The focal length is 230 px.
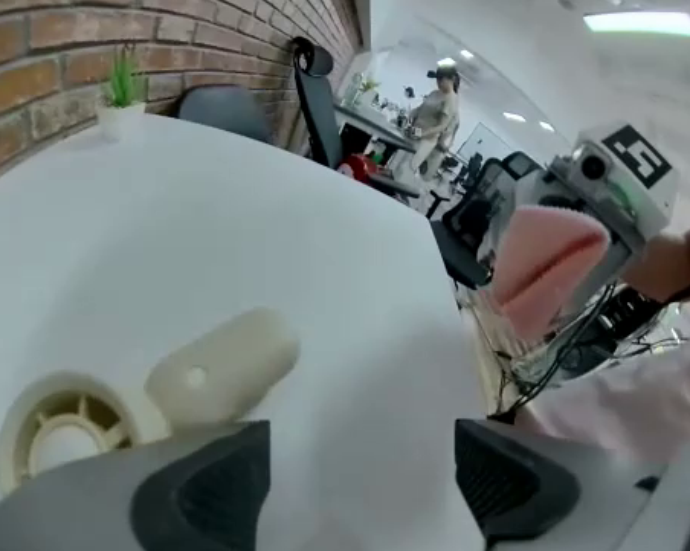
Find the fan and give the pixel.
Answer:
[179,382]

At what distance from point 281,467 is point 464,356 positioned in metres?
0.184

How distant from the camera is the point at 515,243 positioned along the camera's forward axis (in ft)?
0.297

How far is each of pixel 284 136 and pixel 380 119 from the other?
0.740m

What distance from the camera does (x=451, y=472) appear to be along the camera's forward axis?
10.8 centimetres

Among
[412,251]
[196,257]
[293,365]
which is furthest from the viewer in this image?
[412,251]

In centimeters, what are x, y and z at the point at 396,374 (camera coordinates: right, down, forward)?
(3.7, 7.1, 15.2)

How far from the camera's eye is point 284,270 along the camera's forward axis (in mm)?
183

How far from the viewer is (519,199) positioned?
128 mm

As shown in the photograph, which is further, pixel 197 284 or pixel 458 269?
pixel 458 269

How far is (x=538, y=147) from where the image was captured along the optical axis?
101.98 inches

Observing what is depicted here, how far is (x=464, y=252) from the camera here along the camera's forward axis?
1.217 m

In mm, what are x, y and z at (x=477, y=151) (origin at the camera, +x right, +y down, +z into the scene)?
(1927, -1933, 3002)

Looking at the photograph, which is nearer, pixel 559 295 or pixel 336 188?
pixel 559 295

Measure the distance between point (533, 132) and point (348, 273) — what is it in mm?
4163

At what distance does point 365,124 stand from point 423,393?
69.33 inches

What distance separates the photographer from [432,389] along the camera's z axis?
0.503 feet

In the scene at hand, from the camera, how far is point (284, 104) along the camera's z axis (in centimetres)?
110.2
